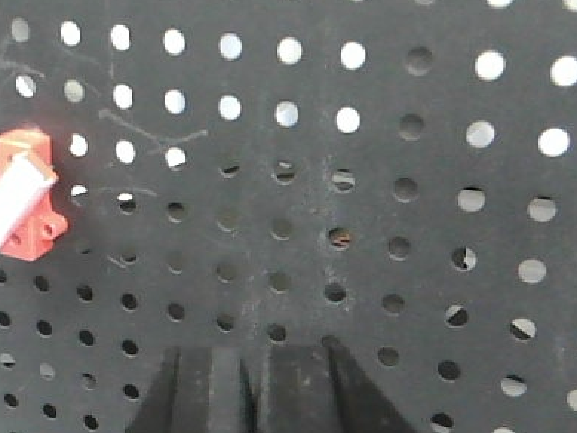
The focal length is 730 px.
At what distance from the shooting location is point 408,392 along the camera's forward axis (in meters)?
0.200

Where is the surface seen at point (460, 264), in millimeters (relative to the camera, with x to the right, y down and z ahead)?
(43, 12, 185)

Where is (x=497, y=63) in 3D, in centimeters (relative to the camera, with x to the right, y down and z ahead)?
(4.7, -3.5, 16.8)

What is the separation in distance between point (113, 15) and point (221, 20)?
3.1cm

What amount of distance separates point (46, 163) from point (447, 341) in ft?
0.401

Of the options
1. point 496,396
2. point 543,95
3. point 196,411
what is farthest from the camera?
point 496,396

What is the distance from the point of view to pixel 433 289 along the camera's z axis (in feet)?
0.621

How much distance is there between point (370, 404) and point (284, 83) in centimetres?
11.0

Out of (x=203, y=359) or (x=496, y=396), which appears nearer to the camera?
(x=203, y=359)

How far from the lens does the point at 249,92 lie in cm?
18.9

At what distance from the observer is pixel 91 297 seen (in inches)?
9.03

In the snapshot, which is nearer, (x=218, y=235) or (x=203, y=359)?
(x=203, y=359)

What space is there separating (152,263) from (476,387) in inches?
3.78

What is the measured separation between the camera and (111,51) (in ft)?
0.648

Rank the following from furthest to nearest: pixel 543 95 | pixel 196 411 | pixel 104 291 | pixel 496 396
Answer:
pixel 104 291, pixel 496 396, pixel 543 95, pixel 196 411

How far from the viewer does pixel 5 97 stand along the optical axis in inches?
8.40

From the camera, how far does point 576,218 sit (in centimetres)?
17.3

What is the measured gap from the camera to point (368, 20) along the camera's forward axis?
17.4 cm

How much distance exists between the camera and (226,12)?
0.184m

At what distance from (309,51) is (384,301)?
68 mm

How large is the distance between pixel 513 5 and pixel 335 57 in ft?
0.136

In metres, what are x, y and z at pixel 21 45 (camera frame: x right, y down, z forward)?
(-0.076, -0.049, 0.206)

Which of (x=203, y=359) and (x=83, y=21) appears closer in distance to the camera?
(x=203, y=359)
